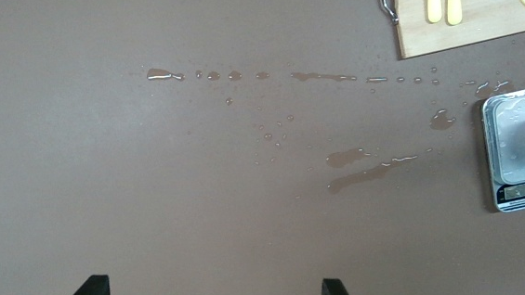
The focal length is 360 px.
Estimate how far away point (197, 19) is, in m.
0.605
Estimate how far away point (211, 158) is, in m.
0.638
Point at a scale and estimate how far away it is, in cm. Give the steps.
Pixel: (511, 150)
Opposite edges: (507, 93), (507, 211)
Apparent size = 211 - 93 = 118 px
Physical size ≈ 20.6 cm
Depth = focal length * physical size / apparent size = 360 * 20.6 / 118 = 62.8 cm
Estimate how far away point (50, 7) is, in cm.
60.6
